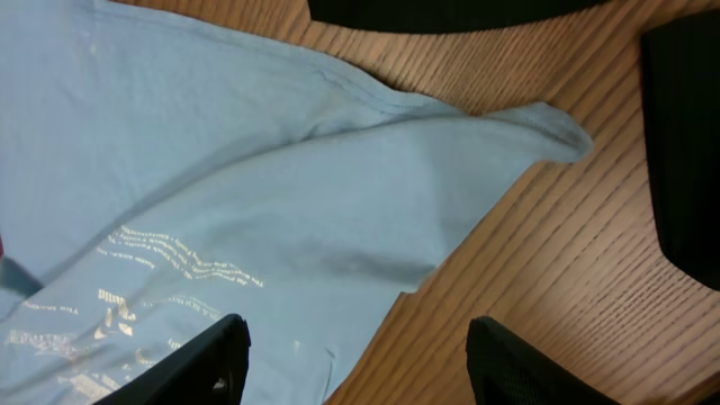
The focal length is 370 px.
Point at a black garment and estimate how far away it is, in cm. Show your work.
Pixel: (461, 20)
Endpoints: (311, 16), (557, 16)
Apparent size = 557 − 311 = 246 px
True size ≈ 14.2 cm
Distance = focal length × true size / apparent size = 370 × 14.2 / 246 = 21.4 cm
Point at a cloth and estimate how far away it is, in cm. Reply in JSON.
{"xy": [251, 186], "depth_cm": 28.4}
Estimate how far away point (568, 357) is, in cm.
25.1
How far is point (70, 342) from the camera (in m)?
0.415
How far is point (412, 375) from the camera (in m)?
0.293
